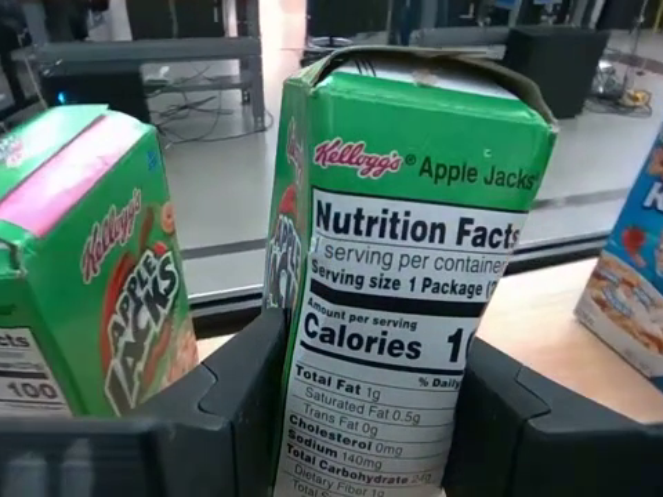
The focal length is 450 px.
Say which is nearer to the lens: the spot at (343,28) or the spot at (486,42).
The spot at (486,42)
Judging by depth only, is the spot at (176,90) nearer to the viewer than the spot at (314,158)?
No
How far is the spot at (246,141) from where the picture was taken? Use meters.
2.82 m
